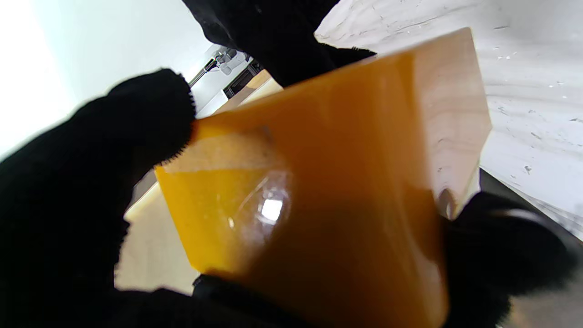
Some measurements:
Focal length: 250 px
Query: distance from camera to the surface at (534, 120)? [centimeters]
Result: 29.0 centimeters
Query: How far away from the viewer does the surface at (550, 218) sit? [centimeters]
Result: 41.9 centimeters
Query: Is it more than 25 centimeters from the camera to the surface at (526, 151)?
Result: yes
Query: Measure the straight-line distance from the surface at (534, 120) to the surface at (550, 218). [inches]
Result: 9.8 inches
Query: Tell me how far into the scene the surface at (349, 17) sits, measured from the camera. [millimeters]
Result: 491 millimeters
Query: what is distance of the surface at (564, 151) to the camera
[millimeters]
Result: 286 millimeters
